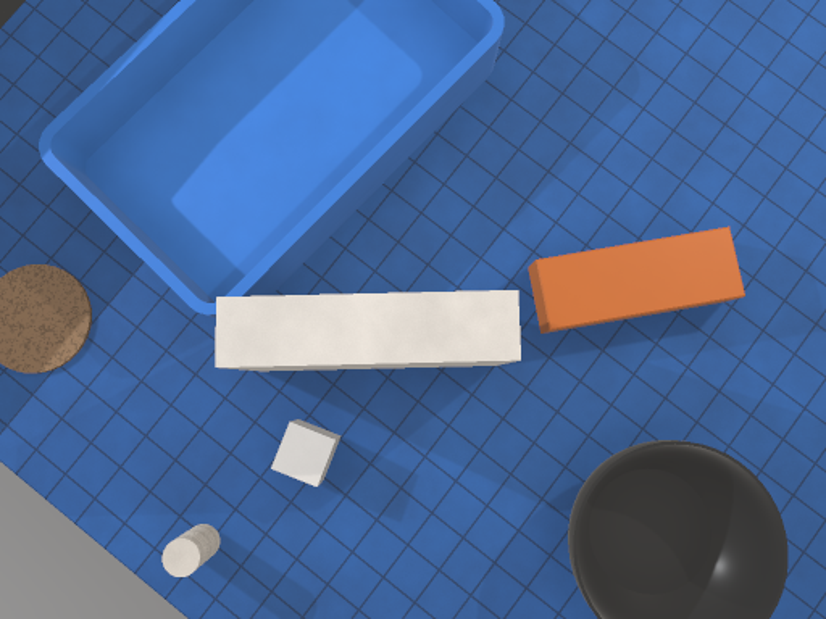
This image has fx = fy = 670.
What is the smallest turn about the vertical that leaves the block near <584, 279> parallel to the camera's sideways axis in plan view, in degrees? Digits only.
10

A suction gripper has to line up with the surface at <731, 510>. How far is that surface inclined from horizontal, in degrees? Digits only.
56

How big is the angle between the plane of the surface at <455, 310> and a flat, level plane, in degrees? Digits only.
0

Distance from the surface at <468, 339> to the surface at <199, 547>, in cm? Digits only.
25.1

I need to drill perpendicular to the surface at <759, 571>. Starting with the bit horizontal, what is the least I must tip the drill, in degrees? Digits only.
13

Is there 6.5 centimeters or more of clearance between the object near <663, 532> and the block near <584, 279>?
yes

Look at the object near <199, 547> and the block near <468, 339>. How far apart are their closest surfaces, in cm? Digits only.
12.7

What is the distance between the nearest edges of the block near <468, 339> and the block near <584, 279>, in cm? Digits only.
3.4

